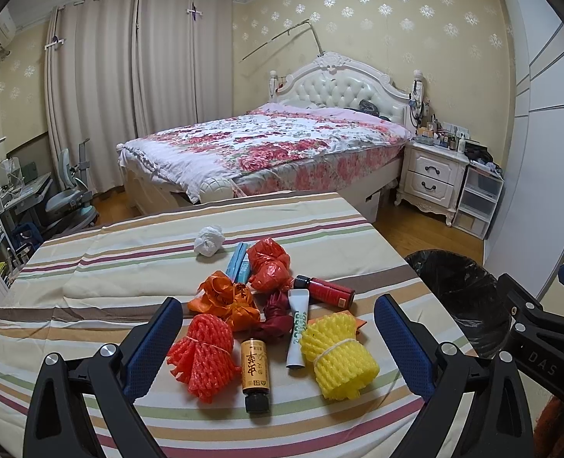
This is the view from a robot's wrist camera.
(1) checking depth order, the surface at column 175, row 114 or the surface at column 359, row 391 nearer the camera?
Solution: The surface at column 359, row 391 is the nearer one.
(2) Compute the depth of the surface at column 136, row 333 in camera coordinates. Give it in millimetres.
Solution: The camera is 75 mm from the surface at column 136, row 333.
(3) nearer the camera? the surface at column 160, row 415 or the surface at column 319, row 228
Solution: The surface at column 160, row 415.
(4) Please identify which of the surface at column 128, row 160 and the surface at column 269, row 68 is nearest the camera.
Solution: The surface at column 128, row 160, by the look of it.
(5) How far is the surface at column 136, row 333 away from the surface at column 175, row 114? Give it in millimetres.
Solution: About 3057 mm, straight-line.
